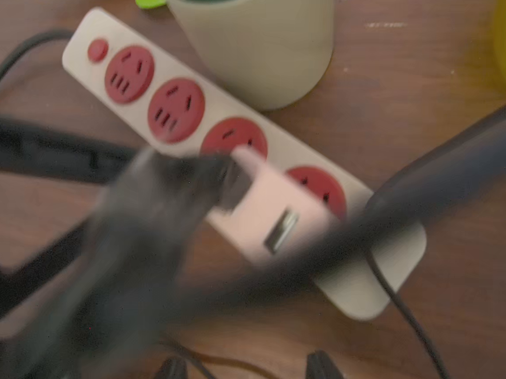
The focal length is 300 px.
<question>Does the beige flower pot @ [260, 37] appear on the left or right relative to the tool tip? Tell me briefly.</question>
<answer>Right, judging by the image.</answer>
<question>Homework: in the wrist camera image, how far above or below the gripper axis is the beige flower pot @ [260, 37]? In mm, please. No need to be exact. Tell me briefly.</question>
<answer>You need 89 millimetres up.</answer>
<question>How far left or right should I steer the arm to line up with the power strip @ [186, 116]? In mm, please. No need to be exact. Tell me briefly.</question>
<answer>Close to 27 millimetres to the left.</answer>
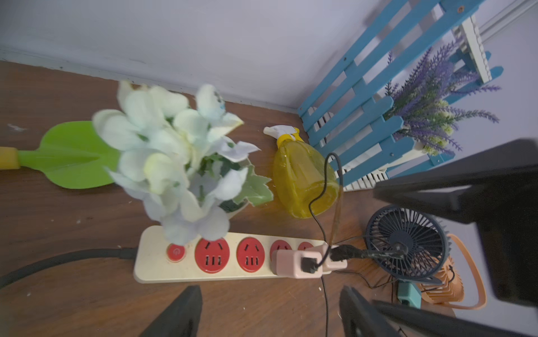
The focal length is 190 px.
<question>Does the pink plug adapter @ [286, 259] appear on the left or right relative to the tool tip? Tell me briefly.</question>
<answer>Right, judging by the image.</answer>
<question>How far left or right should I steer the arm to line up with the yellow spray bottle @ [298, 165]? In mm, please. No need to be exact. Tell me briefly.</question>
<answer>Close to 45 millimetres to the right.</answer>
